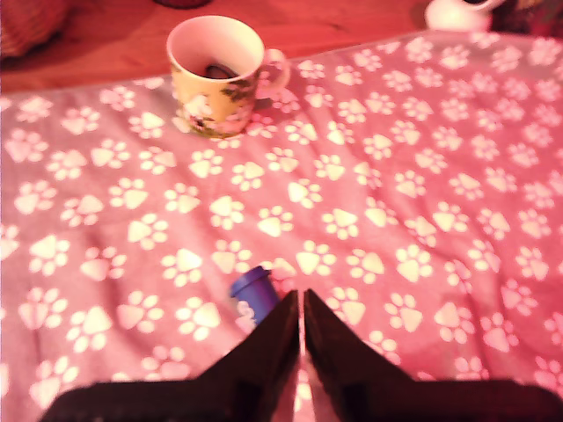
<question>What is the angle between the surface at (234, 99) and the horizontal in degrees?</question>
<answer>about 86 degrees</answer>
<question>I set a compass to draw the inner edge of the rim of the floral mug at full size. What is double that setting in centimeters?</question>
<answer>about 7.7 centimetres</answer>
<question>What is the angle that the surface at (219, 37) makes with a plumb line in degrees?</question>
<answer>about 9 degrees</answer>
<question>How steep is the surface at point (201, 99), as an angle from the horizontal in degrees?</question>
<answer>about 86 degrees</answer>
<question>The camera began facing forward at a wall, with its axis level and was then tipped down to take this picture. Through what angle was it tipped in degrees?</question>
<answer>about 60 degrees</answer>
